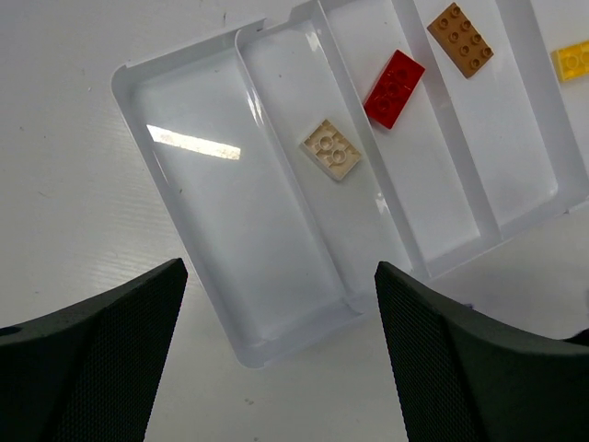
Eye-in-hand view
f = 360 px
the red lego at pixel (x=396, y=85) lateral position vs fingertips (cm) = 10 right
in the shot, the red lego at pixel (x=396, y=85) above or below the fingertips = above
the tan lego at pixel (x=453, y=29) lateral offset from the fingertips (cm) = 15 right
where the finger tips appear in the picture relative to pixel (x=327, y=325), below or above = above
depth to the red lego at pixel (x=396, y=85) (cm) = 32
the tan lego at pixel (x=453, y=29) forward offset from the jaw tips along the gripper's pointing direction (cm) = 27
